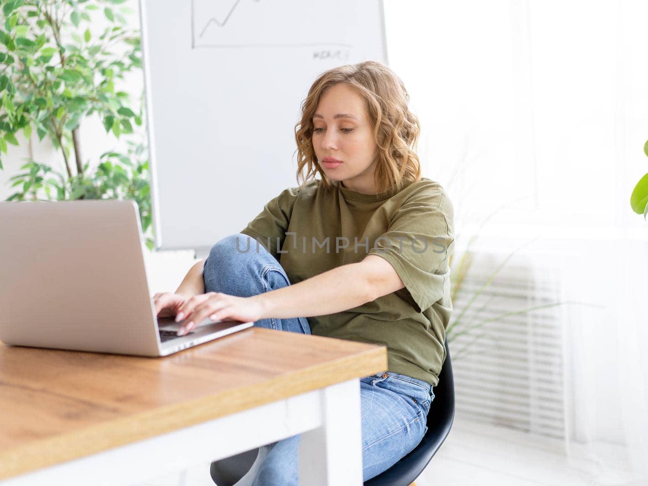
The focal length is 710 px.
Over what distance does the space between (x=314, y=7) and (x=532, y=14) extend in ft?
2.34

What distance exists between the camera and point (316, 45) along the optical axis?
7.04 ft

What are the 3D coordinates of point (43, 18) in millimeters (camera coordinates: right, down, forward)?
(-1057, -844, 2695)

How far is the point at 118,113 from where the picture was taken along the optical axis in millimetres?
2546

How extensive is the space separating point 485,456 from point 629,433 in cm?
47

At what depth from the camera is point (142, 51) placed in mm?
2094

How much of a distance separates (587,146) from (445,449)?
108 cm

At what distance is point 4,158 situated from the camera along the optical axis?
2.73 metres

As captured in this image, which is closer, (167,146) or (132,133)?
(167,146)

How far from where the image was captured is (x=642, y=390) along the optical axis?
6.33ft

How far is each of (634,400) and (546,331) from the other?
0.39m

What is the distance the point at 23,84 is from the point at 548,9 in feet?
5.96

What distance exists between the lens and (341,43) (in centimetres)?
215

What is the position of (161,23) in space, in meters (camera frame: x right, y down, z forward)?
(-0.48, -0.65, 2.09)

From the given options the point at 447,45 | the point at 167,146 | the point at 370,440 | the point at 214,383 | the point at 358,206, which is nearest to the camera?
the point at 214,383

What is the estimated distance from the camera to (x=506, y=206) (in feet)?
7.83

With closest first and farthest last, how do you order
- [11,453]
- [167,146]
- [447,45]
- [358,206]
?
[11,453], [358,206], [167,146], [447,45]

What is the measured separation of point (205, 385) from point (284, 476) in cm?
28

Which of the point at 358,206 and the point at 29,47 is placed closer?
the point at 358,206

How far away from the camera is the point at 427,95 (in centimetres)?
255

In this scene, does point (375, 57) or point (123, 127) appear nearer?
point (375, 57)

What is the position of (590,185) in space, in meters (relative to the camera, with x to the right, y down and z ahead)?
(0.81, -0.18, 2.15)

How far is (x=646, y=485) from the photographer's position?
1.92 metres
